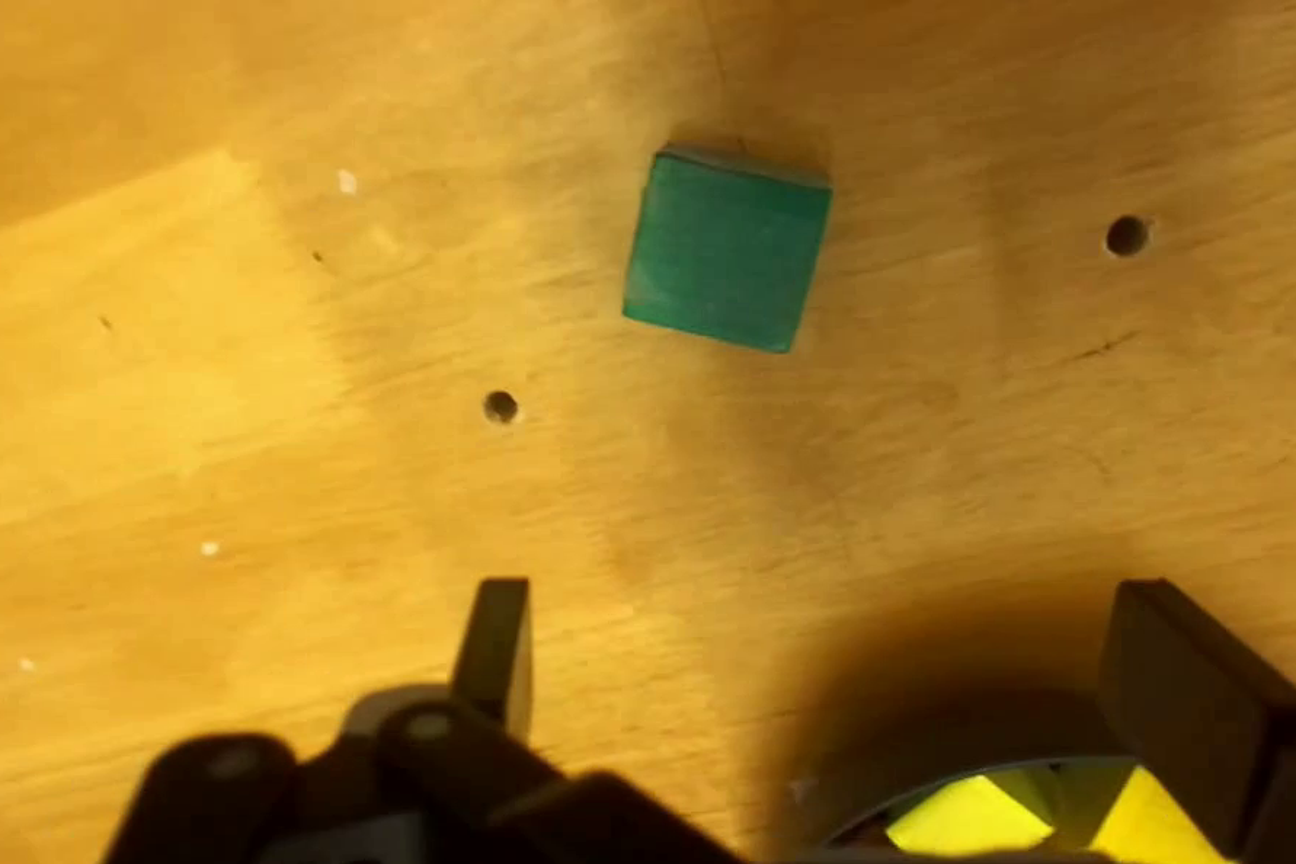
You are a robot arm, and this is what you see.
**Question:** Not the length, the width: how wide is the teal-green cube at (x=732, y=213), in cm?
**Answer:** 3.9 centimetres.

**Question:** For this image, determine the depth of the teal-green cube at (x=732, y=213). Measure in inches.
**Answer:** 9.1 inches.

